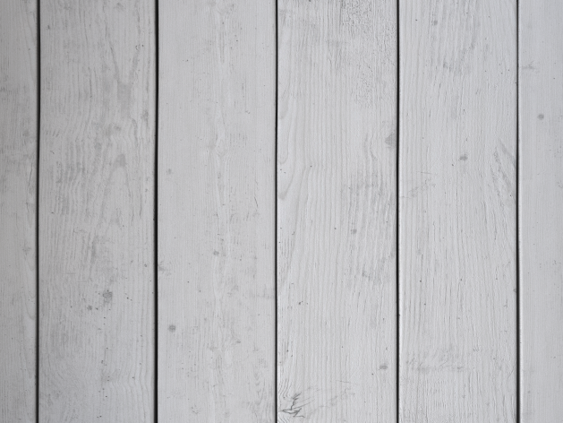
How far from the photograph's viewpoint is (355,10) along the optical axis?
1.15 m

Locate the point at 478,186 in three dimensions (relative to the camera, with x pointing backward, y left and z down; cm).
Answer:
(-115, -28, -4)

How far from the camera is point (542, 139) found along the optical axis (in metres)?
1.15

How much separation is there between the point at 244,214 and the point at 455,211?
0.30 m

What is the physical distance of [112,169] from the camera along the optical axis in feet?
3.76

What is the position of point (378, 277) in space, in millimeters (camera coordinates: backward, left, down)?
(-1142, -139, 95)

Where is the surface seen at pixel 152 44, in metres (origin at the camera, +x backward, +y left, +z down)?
(-1.15, 0.19, -0.24)

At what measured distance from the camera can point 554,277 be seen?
45.1 inches

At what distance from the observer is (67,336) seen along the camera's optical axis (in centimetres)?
114

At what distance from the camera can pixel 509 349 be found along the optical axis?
1140mm

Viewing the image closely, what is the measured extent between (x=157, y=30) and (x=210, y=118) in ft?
0.52

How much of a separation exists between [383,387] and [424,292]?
149 millimetres

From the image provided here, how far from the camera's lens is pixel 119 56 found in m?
1.15

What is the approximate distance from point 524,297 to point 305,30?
498 millimetres

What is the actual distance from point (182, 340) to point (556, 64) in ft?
2.20

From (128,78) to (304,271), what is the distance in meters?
0.38

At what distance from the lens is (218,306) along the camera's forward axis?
3.73 ft

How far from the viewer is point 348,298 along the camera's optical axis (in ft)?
3.74
